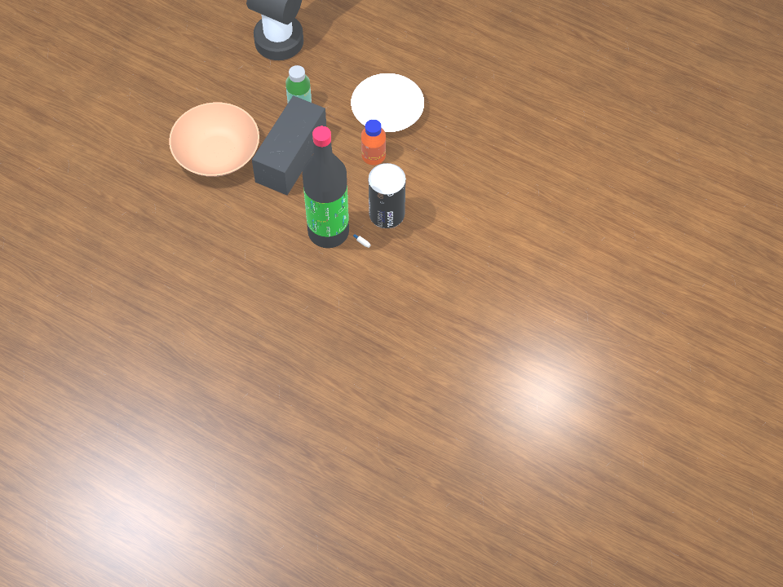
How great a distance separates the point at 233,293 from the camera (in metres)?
2.399

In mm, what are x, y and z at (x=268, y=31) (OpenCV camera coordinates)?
(-239, -510, 2613)

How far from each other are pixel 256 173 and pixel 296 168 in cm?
7.4

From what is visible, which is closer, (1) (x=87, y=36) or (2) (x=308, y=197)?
(2) (x=308, y=197)

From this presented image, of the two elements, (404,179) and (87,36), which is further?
(87,36)

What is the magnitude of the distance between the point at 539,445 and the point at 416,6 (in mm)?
979

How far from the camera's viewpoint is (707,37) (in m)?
2.689

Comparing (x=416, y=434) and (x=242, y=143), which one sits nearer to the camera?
(x=416, y=434)

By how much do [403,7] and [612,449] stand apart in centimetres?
102.4

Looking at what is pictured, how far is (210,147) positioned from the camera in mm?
2548

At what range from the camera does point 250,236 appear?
8.063ft

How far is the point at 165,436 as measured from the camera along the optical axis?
7.427ft

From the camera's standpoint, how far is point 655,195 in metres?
2.505

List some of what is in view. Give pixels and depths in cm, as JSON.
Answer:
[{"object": "bottle", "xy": [298, 84], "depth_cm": 251.9}, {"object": "bowl", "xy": [214, 139], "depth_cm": 255.8}]

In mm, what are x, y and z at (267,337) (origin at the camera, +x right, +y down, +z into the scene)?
(-218, 77, 2356)

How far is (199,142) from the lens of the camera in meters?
2.554

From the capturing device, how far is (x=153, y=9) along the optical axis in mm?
2719

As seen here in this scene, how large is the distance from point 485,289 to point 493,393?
20.6 cm
